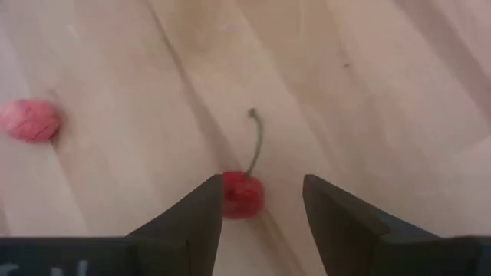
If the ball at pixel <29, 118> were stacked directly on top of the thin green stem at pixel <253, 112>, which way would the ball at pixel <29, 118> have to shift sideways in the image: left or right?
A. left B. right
B. right
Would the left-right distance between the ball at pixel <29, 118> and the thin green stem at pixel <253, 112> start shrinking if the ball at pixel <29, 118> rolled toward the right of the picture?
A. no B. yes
B. yes
